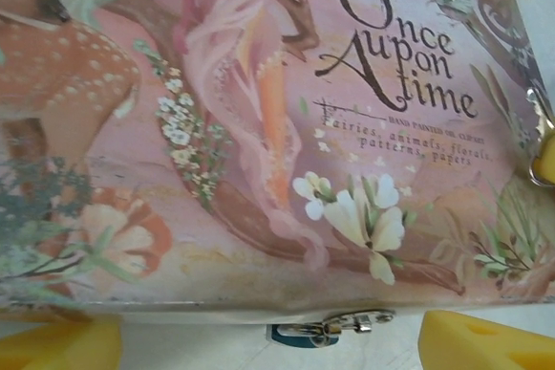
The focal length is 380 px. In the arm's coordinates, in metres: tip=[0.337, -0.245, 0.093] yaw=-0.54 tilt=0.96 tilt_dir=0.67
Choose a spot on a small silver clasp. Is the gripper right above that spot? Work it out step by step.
Small silver clasp: pixel (351, 320)
Where the gripper would land: (270, 331)
Offset right in the picture ~ 0.026 m
Offset up in the picture ~ 0.004 m
Picture right, in the arm's axes = (cos(yaw), sin(yaw)) = (cos(-0.54), sin(-0.54)) = (0.858, -0.514)
Picture up, in the arm's axes = (-sin(yaw), cos(yaw)) = (0.514, 0.858)
Move = offset right * picture right + offset up * picture up = 0.026 * (0.858, -0.514) + 0.004 * (0.514, 0.858) = (0.024, -0.010) m
Goal = tip + move = (0.337, -0.245) + (0.024, -0.010) = (0.361, -0.255) m
Length of the move = sqrt(0.024**2 + (-0.010)**2) = 0.026 m
Lined up (within 0.02 m)? 0.026 >= 0.02, so no
